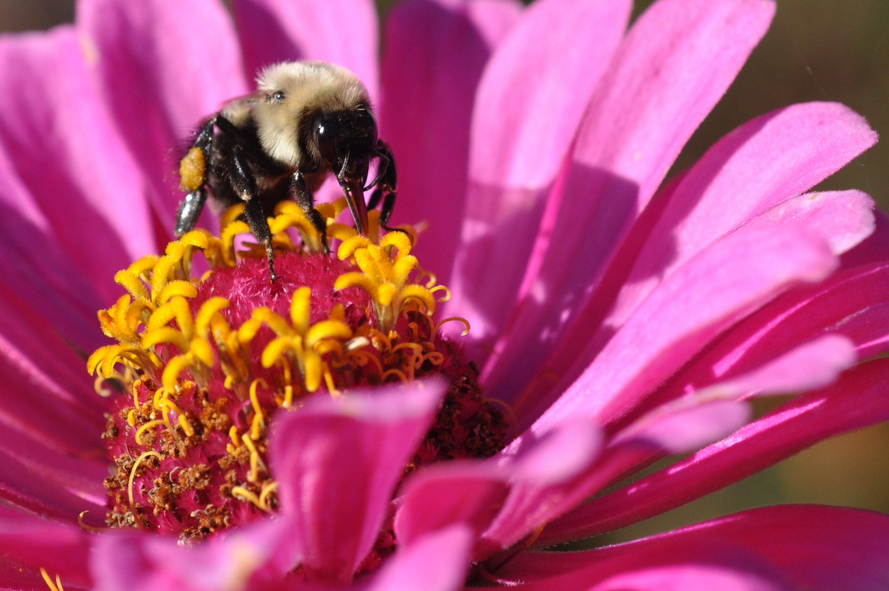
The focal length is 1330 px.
Question: Along the viewing direction, how far away is the flower center at pixel (266, 366)?
A. 3.9 centimetres B. 8.2 centimetres
Answer: B

Question: the point at (164, 50) further from lens than the bumblebee at pixel (289, 150)
A. No B. Yes
Answer: B

Question: Now determine: the point at (506, 137) or the point at (838, 122), which is farther from the camera?
A. the point at (506, 137) B. the point at (838, 122)
Answer: A

Question: Report the depth value at the curled yellow floret at pixel (387, 276).
A. 16.7 centimetres B. 4.8 centimetres C. 9.0 centimetres D. 31.2 centimetres
Answer: C

Question: Depth estimate for the point at (602, 207), please.
A. 5.5 centimetres B. 10.2 centimetres
Answer: B

